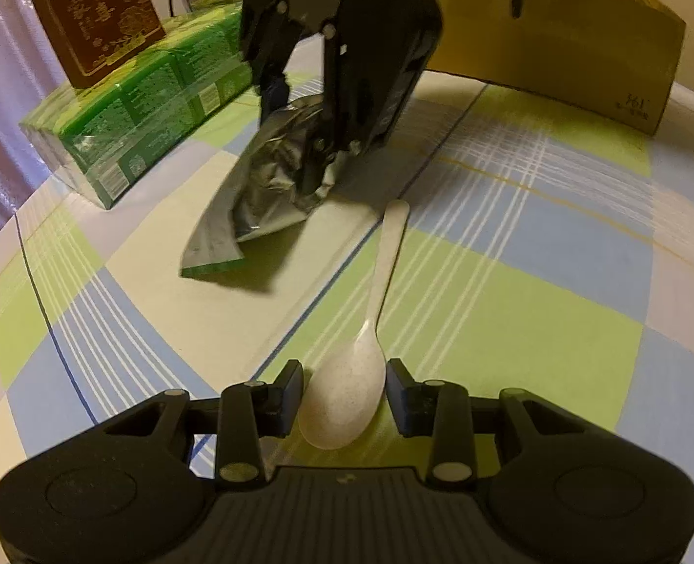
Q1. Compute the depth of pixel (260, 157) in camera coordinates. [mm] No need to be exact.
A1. Roughly 200 mm

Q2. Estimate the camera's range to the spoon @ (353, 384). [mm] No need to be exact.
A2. Roughly 163 mm

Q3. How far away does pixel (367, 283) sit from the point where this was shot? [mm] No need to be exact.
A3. Roughly 201 mm

